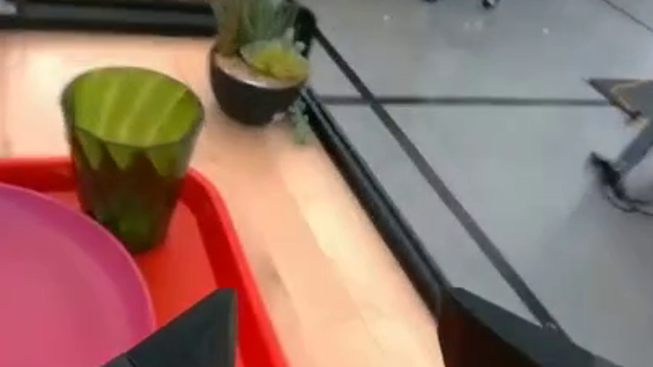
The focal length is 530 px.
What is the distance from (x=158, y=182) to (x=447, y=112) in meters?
2.22

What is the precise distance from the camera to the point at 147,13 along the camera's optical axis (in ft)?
2.04

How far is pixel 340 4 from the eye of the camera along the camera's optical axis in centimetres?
303.1

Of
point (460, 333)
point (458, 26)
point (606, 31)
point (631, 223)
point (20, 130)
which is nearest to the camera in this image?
point (460, 333)

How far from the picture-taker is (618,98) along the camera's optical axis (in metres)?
3.08

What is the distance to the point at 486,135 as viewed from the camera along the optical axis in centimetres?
239.1

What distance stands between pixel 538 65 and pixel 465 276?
1937 mm

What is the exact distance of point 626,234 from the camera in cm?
212.8

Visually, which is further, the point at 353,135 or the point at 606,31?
the point at 606,31

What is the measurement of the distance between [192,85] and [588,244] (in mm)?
1846

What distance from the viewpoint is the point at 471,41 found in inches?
124.31

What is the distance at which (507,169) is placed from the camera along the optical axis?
223.3cm

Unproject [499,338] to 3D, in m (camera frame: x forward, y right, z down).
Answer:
(0.081, 0.026, 0.024)

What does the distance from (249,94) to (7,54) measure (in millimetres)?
254

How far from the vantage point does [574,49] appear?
11.608 ft

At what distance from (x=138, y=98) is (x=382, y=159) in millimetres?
1693

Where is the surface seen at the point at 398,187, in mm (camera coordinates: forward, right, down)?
(1921, 256, 18)

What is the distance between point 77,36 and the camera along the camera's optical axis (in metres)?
0.57

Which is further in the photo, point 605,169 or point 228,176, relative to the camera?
point 605,169

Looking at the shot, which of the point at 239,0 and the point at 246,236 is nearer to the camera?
the point at 246,236

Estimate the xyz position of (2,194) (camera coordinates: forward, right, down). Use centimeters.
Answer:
(34.8, -22.7, 0.7)

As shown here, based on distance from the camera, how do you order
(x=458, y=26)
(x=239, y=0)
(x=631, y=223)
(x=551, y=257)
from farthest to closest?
1. (x=458, y=26)
2. (x=631, y=223)
3. (x=551, y=257)
4. (x=239, y=0)

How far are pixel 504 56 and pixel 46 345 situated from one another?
316.6 cm
